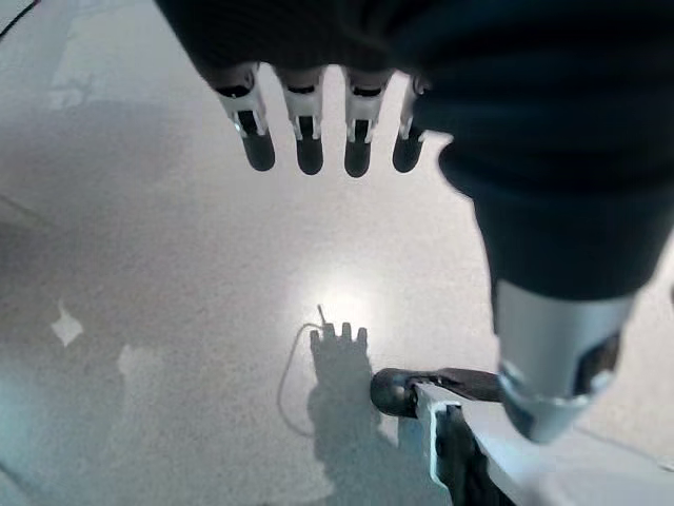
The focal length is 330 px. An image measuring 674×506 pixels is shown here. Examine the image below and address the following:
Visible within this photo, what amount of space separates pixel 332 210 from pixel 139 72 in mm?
461

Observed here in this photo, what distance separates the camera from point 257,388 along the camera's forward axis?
1.430 ft

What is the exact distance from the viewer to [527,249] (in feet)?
0.230

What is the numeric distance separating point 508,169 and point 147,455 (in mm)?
507

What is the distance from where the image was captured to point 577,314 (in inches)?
2.91

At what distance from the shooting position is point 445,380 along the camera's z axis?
0.403 meters

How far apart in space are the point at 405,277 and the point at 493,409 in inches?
9.55

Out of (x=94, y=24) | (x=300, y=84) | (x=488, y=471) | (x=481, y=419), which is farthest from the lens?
(x=94, y=24)

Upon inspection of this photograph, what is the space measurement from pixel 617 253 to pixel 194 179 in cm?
58.3

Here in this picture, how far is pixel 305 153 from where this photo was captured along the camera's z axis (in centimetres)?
18.2

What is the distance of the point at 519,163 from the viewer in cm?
6.2

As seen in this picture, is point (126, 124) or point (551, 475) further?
point (126, 124)

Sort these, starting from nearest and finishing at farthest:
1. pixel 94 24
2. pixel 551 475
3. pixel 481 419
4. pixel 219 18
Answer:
pixel 219 18, pixel 551 475, pixel 481 419, pixel 94 24

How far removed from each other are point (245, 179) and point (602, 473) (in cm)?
54.4

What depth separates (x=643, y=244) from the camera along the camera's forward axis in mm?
63

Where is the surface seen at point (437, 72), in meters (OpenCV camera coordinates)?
(0.018, -0.038, 0.062)

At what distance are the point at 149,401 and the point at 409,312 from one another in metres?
0.369

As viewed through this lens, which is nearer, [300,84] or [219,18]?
[219,18]

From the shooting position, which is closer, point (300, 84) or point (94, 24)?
point (300, 84)

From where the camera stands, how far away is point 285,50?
75 millimetres

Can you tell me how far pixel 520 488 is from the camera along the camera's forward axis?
0.577 feet

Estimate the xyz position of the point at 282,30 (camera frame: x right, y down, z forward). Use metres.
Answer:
(-0.013, -0.052, 0.070)

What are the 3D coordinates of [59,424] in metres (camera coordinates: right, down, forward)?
(-0.367, 0.197, 0.422)
